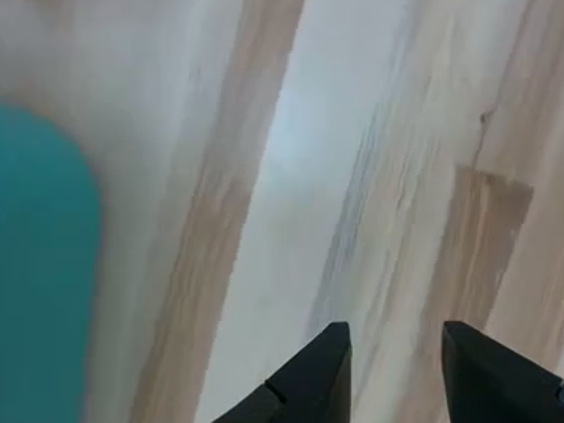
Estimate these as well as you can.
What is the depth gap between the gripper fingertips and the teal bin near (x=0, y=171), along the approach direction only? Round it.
2 in

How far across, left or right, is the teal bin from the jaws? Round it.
5 in to the left

